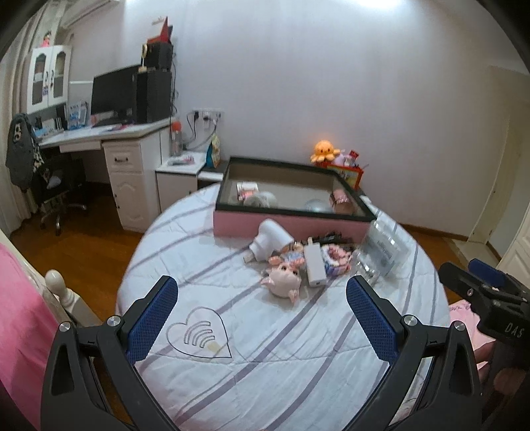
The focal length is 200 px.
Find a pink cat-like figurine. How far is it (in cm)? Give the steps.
Pixel: (284, 280)
Edge pixels: (269, 273), (299, 287)
Size in pixels = sqrt((299 - 269)^2 + (287 - 273)^2) = 33 px
Physical size: about 4.0 cm
Distance = focal length * physical size / size in pixels = 200 * 4.0 / 33 = 24.2 cm
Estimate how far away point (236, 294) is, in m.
0.234
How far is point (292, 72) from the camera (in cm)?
115.4
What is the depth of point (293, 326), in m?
0.205
